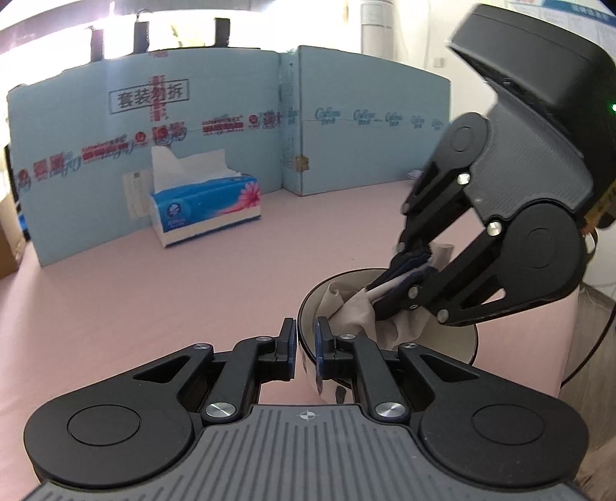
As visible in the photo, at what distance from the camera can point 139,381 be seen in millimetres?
64

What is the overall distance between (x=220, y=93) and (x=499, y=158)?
1.402 ft

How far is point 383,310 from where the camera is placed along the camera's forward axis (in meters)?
0.183

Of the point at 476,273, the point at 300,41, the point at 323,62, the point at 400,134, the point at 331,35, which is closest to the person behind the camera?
the point at 476,273

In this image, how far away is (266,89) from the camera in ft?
1.453

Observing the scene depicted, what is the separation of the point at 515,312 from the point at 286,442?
0.114 metres

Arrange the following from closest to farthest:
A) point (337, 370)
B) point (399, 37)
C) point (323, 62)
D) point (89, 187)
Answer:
1. point (337, 370)
2. point (89, 187)
3. point (323, 62)
4. point (399, 37)

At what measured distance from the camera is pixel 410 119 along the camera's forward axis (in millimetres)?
567

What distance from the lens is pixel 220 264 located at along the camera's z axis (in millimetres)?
318

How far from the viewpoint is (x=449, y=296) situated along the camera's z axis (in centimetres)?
14.2

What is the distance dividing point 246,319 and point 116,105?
355mm

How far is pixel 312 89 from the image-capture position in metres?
0.427

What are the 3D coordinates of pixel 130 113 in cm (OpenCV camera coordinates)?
(-25.7, -21.0, 32.2)

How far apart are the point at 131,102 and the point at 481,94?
2153mm

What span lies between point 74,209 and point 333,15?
295.4 cm

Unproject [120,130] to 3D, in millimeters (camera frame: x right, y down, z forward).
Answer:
(-270, -185, 322)

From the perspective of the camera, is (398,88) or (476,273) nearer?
(476,273)

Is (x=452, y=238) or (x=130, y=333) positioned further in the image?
(x=452, y=238)

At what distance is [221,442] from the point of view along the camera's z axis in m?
0.046

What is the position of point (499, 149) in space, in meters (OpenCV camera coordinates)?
(0.101, -0.057, 0.119)

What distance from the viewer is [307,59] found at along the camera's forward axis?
1.300 feet

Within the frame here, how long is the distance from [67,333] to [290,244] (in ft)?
0.914

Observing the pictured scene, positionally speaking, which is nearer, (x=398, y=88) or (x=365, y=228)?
(x=365, y=228)
